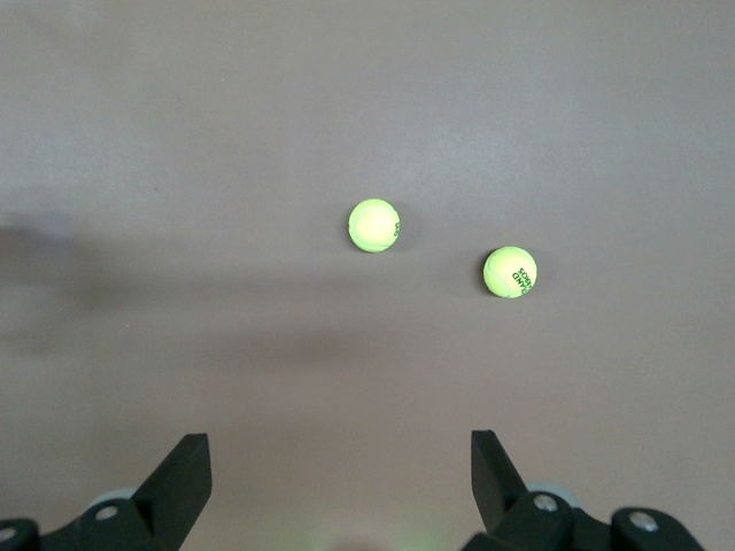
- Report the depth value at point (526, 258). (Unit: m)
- 0.565 meters
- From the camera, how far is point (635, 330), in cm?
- 62.5 centimeters
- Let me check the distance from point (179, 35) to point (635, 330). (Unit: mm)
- 748 millimeters
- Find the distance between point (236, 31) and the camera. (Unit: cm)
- 58.6 centimeters
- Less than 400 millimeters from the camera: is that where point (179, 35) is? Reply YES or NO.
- NO
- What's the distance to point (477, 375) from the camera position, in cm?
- 64.5 centimeters
